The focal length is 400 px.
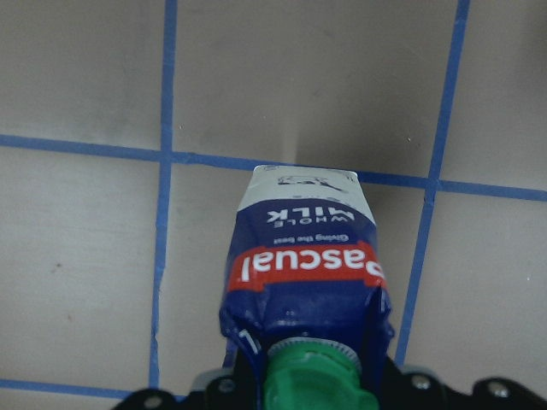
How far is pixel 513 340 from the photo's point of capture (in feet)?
1.27

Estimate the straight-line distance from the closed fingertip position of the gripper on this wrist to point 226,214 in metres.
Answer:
0.21

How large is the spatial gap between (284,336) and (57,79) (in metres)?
0.32

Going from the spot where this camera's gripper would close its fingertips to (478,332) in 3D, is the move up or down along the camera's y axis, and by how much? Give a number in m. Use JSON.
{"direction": "down", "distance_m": 0.068}

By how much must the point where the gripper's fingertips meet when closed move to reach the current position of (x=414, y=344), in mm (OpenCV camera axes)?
(122, 79, 227)

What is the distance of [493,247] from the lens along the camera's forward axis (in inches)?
14.48

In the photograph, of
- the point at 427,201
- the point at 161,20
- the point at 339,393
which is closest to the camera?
the point at 339,393

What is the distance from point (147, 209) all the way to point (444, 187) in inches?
10.53

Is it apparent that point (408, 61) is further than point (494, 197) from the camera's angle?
No

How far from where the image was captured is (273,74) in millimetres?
333

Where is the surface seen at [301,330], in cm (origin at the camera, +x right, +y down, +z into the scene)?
(0.7, 3.9, 12.0)

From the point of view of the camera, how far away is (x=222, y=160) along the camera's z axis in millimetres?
347

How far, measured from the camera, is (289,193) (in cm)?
19.4

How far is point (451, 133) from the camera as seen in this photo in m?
0.35

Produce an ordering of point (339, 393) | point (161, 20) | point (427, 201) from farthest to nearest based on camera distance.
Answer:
1. point (427, 201)
2. point (161, 20)
3. point (339, 393)

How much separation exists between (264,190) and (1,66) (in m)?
0.28

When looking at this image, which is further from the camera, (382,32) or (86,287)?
(86,287)

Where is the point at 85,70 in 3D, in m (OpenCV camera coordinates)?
(-0.162, -0.110, 0.330)

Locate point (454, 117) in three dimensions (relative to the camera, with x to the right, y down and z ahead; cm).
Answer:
(15.2, -7.4, 34.3)

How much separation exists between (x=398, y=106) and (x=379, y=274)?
0.25 metres

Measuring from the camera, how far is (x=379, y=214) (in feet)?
1.18

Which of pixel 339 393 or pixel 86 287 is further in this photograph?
pixel 86 287

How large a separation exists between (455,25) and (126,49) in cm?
27.4

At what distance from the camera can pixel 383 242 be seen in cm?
36.5

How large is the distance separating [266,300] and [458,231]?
0.29 metres

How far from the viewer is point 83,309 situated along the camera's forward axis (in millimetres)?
374

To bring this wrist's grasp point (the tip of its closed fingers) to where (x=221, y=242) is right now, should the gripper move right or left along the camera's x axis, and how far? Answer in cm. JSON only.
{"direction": "left", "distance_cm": 6.3}
